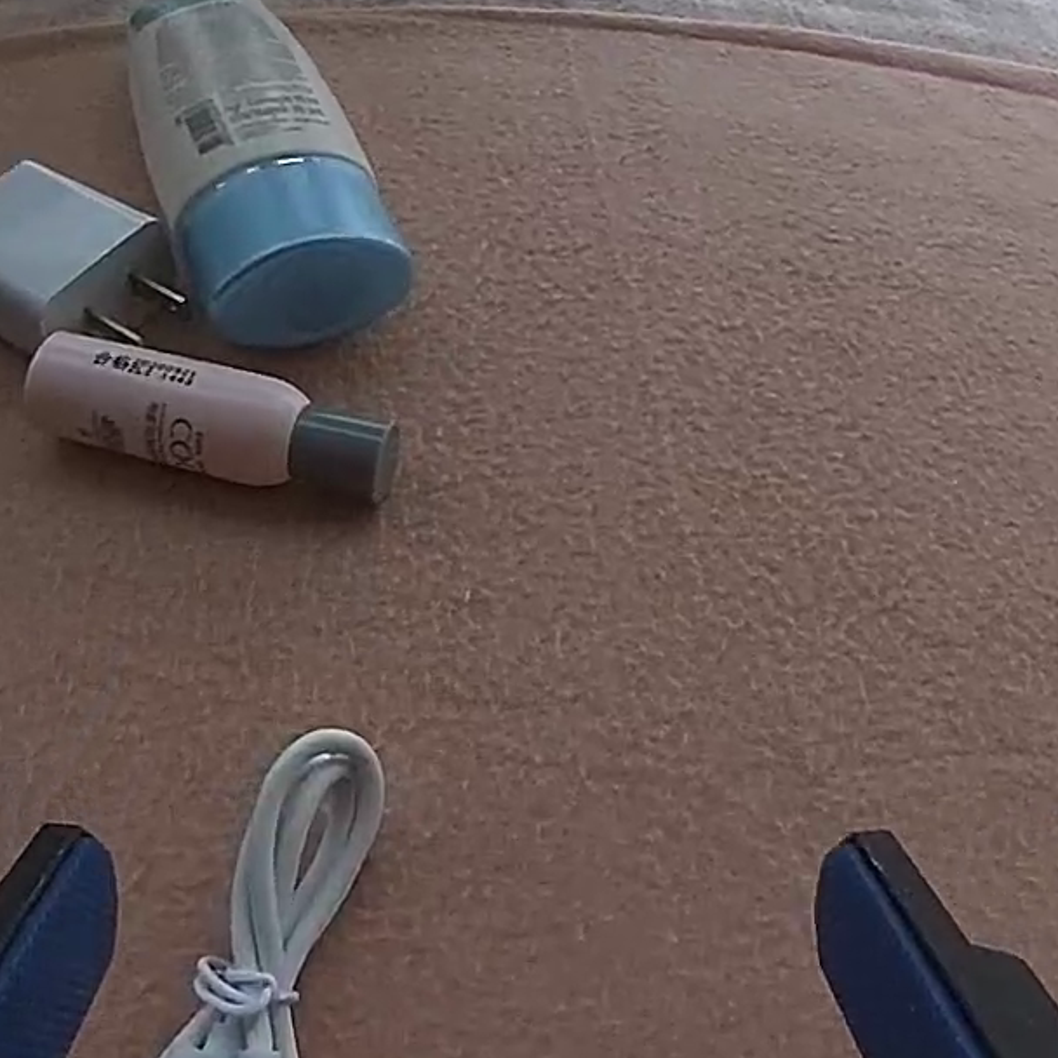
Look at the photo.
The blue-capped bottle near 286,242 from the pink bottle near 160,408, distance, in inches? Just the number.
1.5
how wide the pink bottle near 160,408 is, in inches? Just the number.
0.8
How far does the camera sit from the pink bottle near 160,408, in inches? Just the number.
7.3
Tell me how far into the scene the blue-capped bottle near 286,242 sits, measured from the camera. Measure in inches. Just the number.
7.6
